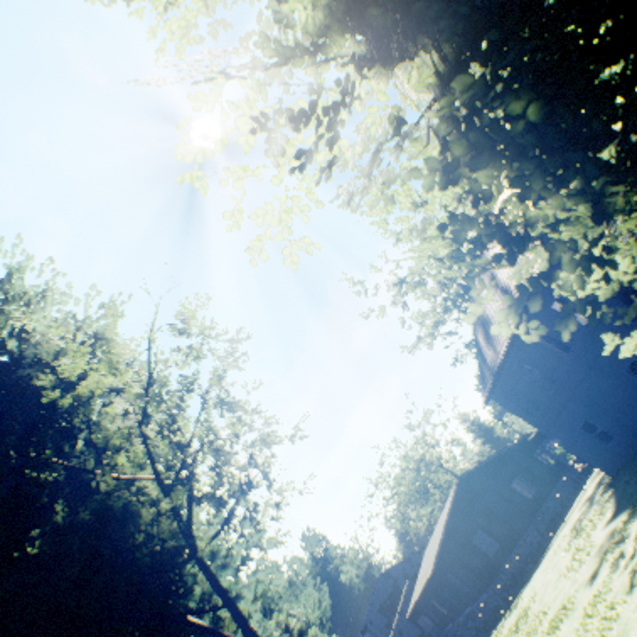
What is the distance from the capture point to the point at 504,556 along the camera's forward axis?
110 feet

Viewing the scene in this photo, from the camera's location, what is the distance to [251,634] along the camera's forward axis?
18.4 metres

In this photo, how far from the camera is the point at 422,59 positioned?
292 centimetres

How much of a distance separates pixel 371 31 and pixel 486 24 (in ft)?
1.78

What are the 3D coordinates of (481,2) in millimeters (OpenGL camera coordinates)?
(773, 1466, -2629)

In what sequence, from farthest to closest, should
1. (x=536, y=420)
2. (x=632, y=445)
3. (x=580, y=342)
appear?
1. (x=536, y=420)
2. (x=632, y=445)
3. (x=580, y=342)

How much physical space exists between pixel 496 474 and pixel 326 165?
38.3 meters

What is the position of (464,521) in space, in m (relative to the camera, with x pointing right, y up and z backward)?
(10.00, -13.92, -35.10)

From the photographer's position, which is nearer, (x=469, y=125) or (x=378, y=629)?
(x=469, y=125)

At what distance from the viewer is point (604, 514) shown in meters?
19.9

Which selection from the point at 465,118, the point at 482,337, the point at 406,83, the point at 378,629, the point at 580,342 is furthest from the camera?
the point at 378,629

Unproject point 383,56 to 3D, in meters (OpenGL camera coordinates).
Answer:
(0.33, 1.29, -2.79)

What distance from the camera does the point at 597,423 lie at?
22.9 m

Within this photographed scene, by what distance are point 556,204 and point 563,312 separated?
44 cm

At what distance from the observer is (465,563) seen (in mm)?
33415

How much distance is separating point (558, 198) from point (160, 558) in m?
22.9

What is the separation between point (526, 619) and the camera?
2068cm

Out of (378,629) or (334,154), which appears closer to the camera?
(334,154)

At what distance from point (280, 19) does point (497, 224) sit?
60.0 inches

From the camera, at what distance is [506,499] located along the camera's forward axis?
3581cm

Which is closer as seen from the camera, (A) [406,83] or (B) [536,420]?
(A) [406,83]

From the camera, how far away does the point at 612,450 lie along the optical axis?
76.6 ft

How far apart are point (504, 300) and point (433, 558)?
3633 centimetres
